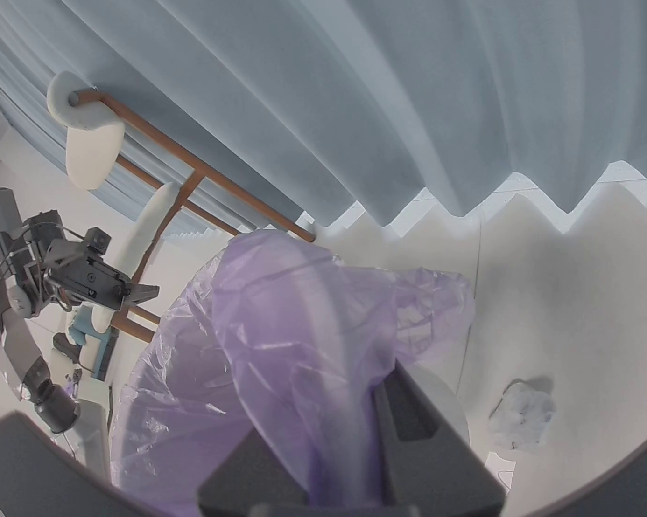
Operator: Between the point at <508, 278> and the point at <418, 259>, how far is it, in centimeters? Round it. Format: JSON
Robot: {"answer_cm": 18}
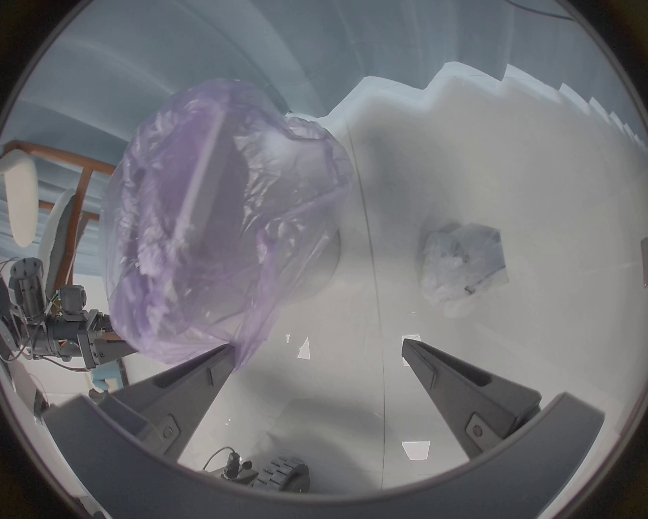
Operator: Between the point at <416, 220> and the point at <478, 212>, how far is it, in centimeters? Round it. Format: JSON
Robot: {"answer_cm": 9}
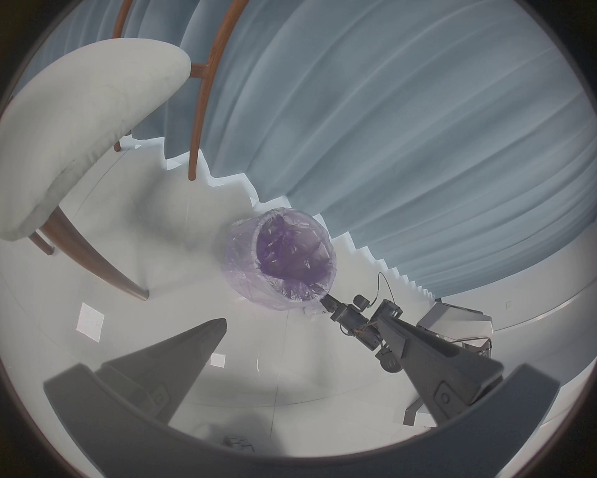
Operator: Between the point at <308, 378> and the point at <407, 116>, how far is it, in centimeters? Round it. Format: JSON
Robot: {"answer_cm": 88}
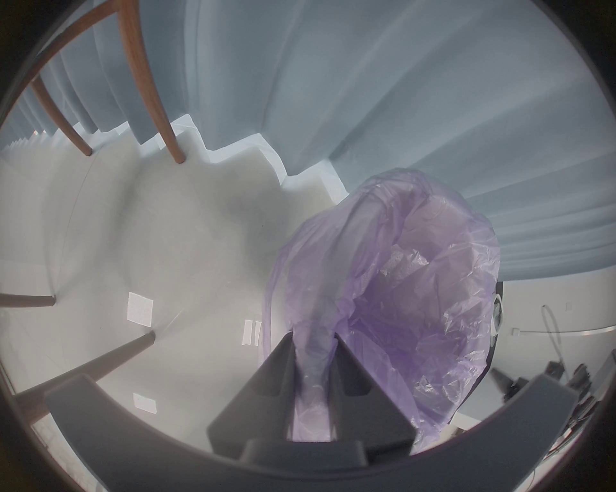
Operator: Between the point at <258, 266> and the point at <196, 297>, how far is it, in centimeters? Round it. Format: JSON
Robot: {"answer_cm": 15}
